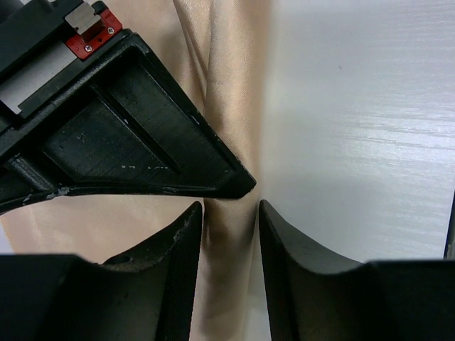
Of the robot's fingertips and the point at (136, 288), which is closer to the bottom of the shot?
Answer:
the point at (136, 288)
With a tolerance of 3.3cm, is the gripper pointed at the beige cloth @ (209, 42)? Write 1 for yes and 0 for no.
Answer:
0
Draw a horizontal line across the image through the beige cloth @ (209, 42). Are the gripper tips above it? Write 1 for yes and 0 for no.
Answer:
0
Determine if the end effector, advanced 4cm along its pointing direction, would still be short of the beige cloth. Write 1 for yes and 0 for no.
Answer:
1
